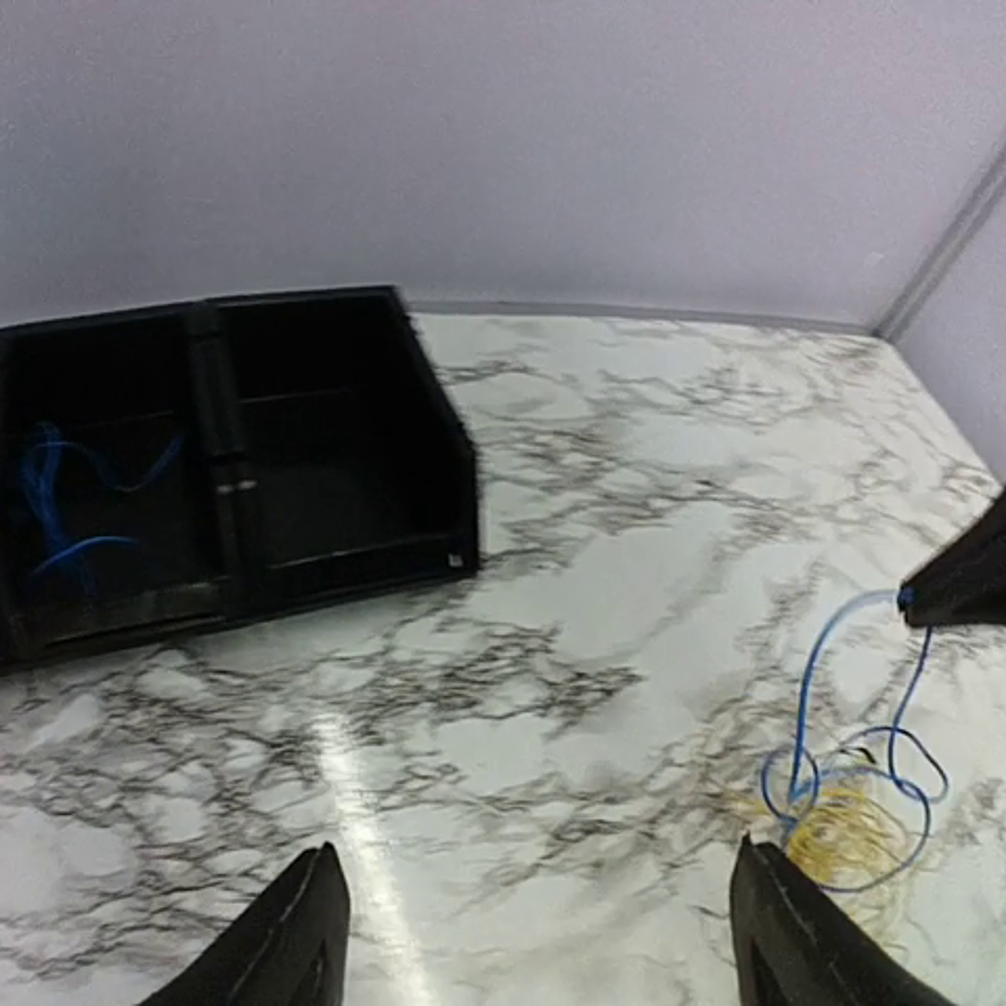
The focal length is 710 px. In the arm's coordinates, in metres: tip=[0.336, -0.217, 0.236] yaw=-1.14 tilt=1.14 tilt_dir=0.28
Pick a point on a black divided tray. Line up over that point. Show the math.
Black divided tray: at (80, 487)
Spot straight below the gripper: (374, 958)
Offset right in the image ~ -0.200 m
Offset up in the image ~ 0.217 m
Image right, in the arm's axes = (cos(yaw), sin(yaw)) = (cos(-1.14), sin(-1.14)) = (0.418, -0.909)
Image up, in the arm's axes = (-sin(yaw), cos(yaw)) = (0.909, 0.418)
Move = offset right * image right + offset up * image up = -0.200 * (0.418, -0.909) + 0.217 * (0.909, 0.418) = (0.114, 0.273) m
New position = tip + move = (0.336, -0.217) + (0.114, 0.273) = (0.450, 0.056) m
Distance to move = sqrt(0.114**2 + 0.273**2) = 0.296 m
Lined up to begin with (within 0.02 m)? 0.296 >= 0.02, so no
